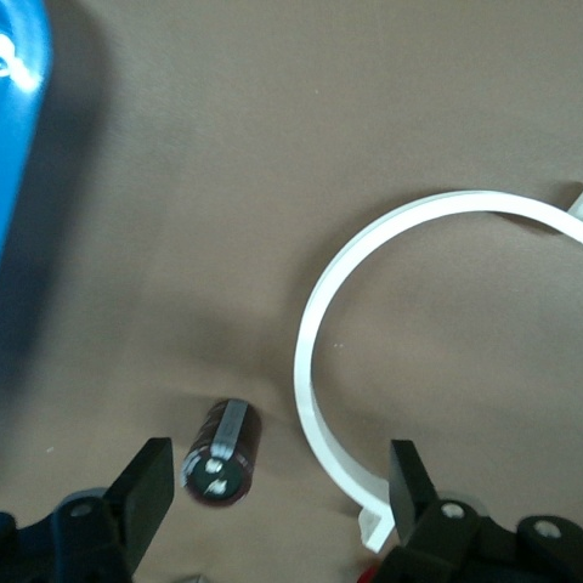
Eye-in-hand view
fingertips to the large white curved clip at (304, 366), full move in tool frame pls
You'd move 0.3 in to the right, 1.1 in up and 1.8 in forward.
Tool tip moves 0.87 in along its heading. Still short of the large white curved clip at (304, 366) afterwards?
Yes.
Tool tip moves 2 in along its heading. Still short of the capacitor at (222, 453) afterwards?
No.
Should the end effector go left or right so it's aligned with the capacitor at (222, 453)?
Left, no doubt.
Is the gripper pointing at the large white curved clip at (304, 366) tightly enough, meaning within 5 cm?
Yes.
